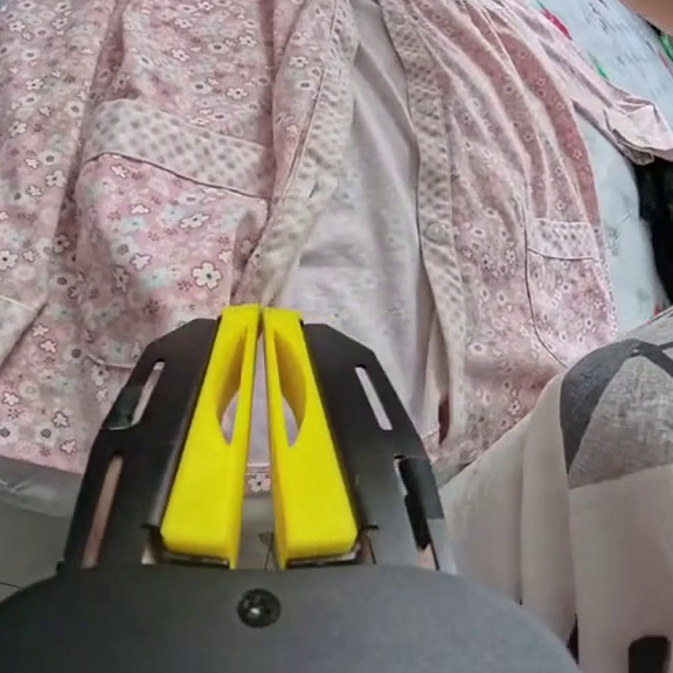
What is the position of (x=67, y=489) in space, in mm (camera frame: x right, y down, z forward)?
(-138, 84, 162)

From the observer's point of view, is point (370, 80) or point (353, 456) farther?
point (370, 80)

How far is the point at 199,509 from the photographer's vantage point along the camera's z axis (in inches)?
2.51

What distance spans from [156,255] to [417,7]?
0.347 metres

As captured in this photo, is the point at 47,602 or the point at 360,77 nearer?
the point at 47,602

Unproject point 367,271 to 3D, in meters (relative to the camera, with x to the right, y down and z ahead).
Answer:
(0.019, -0.039, 0.235)

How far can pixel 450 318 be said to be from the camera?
0.807ft

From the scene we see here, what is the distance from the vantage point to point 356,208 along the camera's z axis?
236 mm

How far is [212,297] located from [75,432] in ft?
0.318

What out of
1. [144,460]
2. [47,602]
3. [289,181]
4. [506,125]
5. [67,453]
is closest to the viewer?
[47,602]

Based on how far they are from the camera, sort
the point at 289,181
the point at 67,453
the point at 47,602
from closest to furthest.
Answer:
the point at 47,602 → the point at 67,453 → the point at 289,181

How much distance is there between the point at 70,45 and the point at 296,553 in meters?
0.281

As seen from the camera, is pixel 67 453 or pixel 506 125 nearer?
pixel 67 453

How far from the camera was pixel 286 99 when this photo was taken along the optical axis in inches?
8.62

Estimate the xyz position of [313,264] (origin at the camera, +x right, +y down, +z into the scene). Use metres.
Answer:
(-0.013, -0.041, 0.221)

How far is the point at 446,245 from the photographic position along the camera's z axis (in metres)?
0.256

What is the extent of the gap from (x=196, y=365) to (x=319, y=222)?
15.5cm

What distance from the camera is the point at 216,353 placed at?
0.097 m

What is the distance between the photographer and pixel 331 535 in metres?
0.065

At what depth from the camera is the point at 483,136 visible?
0.285 m

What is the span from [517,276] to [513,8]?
1.219ft

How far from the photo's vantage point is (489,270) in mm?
271

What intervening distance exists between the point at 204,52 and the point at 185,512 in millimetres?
259
